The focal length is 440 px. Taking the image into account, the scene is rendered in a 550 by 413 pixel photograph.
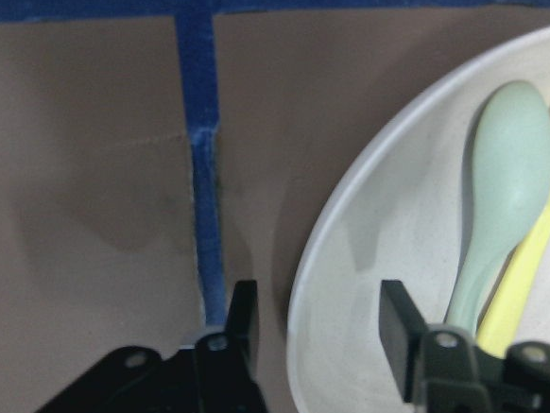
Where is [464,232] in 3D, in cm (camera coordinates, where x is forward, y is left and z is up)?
(17.6, -7.6, -1.1)

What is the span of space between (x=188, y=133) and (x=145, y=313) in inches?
2.61

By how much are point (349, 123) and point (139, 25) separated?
0.237ft

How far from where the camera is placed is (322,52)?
135 mm

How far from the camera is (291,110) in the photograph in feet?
0.461

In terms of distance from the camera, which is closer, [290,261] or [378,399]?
[290,261]

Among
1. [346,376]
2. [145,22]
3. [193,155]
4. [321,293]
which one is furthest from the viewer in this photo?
[346,376]

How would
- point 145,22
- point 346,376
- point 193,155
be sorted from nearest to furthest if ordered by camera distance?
point 145,22, point 193,155, point 346,376

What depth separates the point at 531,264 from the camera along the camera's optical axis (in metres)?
0.189

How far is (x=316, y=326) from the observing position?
172 mm

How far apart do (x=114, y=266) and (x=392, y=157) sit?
0.100 m

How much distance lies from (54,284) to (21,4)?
8.0cm

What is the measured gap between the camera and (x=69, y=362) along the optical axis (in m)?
0.154

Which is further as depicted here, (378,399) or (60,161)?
(378,399)

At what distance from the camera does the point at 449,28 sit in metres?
0.147

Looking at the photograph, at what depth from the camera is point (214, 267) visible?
157mm

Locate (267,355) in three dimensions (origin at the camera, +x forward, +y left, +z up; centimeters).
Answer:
(18.6, 0.3, -6.2)

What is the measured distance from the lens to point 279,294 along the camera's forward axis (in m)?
0.173

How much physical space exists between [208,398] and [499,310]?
16.1 cm

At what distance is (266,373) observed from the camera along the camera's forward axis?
191mm

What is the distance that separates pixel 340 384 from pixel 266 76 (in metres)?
0.133

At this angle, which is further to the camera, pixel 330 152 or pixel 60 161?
pixel 330 152

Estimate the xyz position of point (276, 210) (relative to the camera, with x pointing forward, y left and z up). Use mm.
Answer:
(155, -1, -1)
